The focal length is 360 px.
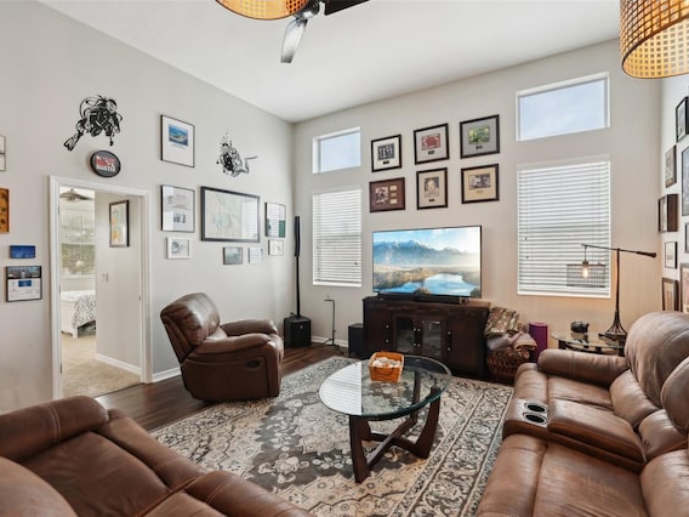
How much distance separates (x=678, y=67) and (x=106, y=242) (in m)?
5.26

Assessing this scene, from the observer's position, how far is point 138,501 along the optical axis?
4.20 ft

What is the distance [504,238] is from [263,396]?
10.2 ft

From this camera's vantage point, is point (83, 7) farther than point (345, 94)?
No

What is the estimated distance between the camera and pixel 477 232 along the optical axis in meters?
4.16

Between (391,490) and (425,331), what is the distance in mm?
2307

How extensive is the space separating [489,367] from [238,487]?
10.1 ft

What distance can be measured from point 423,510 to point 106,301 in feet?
14.4

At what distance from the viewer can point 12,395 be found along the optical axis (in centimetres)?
300

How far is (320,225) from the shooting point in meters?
5.65

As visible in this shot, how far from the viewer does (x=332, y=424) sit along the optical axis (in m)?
2.77

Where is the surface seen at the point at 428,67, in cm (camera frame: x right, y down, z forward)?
(97, -219, 412)

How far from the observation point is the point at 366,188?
517cm

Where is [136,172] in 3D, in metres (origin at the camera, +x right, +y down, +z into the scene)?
(-2.17, -0.90, 3.83)

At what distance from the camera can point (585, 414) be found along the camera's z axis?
1.67m

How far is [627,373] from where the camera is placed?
88.9 inches

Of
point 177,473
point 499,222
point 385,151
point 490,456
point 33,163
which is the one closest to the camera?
point 177,473

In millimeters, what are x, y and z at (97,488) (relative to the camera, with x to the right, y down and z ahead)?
(-907, 846, 1350)

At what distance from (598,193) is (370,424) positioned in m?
3.28

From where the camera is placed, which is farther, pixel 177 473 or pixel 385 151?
pixel 385 151

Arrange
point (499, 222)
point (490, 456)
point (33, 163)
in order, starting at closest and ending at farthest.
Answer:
point (490, 456)
point (33, 163)
point (499, 222)

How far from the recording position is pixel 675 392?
5.09ft

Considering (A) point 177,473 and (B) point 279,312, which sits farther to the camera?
(B) point 279,312
